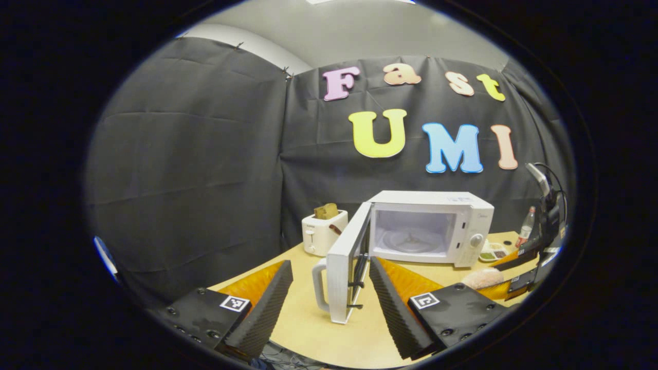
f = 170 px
Along the viewing direction, how far away is point [340, 129], in mm?
=> 992 millimetres.
i need the depth for point [215, 259]
(Unit: mm)
=> 659 millimetres.
What is the depth separation between point [456, 232] and point [469, 163], the farther of the two, in mm?
=> 262 millimetres.
How far back from the lens is point [409, 303], in mm?
=> 61 millimetres.
what is distance of point [455, 136] to the camera
(Unit: mm)
=> 694 millimetres.
What's the distance to point [217, 188] from the camera position, in mm?
=> 706 millimetres.
Checking: how far is point [215, 259] from point [217, 188], in mm?
=> 444 millimetres.
